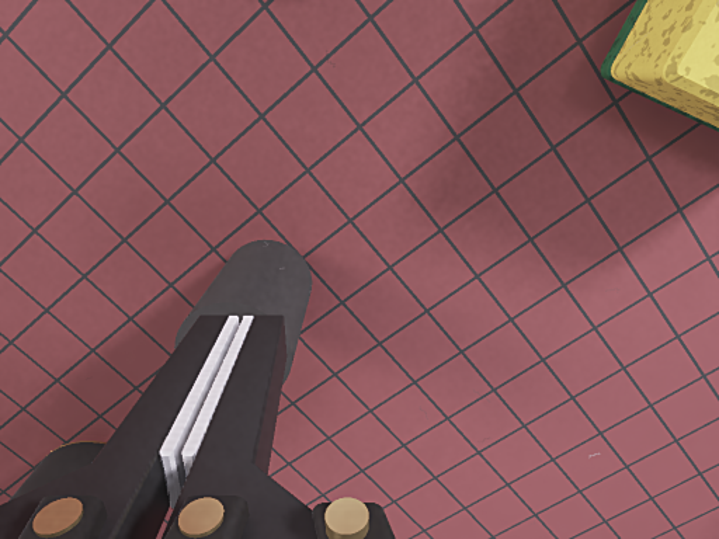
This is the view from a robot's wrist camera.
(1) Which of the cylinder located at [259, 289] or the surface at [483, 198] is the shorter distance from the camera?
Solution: The cylinder located at [259, 289]
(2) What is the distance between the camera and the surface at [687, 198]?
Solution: 15.9 cm
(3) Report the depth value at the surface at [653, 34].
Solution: 12.3 cm
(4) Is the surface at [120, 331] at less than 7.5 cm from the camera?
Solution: No
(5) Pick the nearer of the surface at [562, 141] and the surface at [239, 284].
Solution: The surface at [239, 284]
